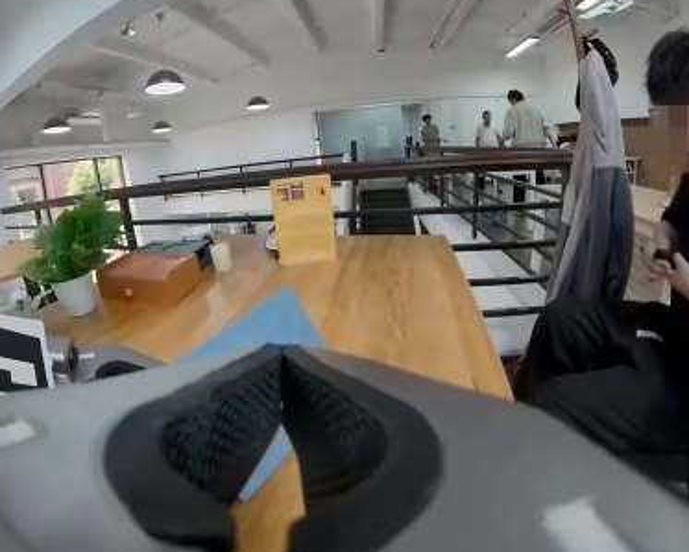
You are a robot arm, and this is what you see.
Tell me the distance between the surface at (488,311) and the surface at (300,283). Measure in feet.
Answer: about 3.7ft
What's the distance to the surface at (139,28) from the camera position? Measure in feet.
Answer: about 7.7ft
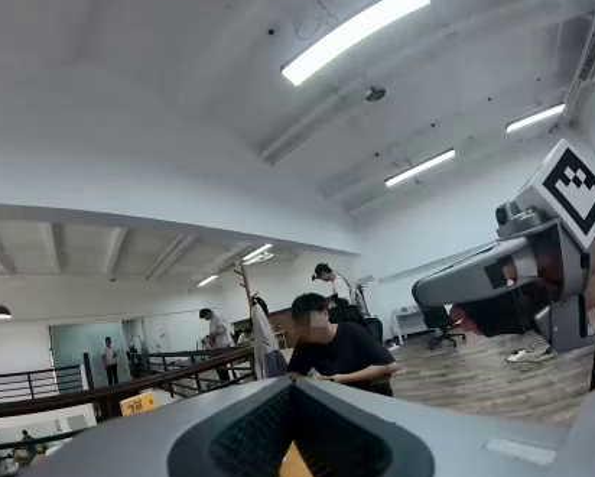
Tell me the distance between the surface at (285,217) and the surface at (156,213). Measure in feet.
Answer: about 5.8ft
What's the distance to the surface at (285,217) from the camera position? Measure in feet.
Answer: about 10.1ft
